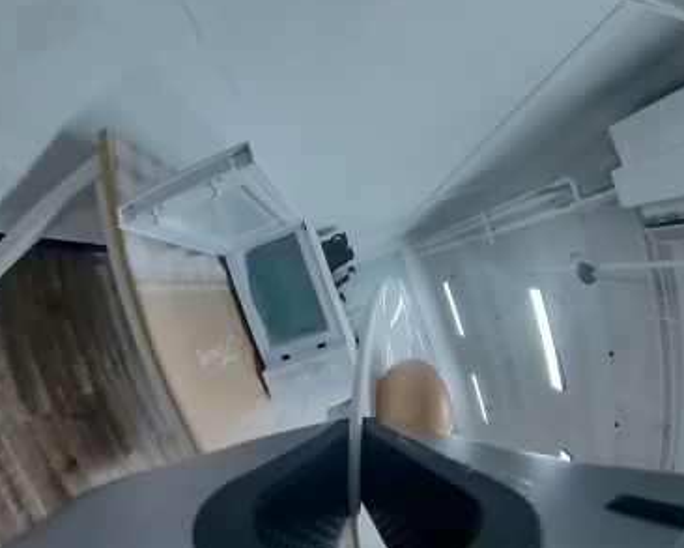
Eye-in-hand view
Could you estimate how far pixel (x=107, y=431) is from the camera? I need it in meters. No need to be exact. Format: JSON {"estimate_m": 0.8}
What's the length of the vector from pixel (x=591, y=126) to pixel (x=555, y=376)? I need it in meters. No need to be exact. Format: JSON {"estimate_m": 2.4}
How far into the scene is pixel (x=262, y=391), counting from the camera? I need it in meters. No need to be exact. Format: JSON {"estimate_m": 0.7}
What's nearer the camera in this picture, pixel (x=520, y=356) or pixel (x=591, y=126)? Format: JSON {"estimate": "pixel (x=591, y=126)"}
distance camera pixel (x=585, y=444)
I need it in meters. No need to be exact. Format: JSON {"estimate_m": 2.9}
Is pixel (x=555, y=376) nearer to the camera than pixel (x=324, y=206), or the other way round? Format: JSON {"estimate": "pixel (x=324, y=206)"}
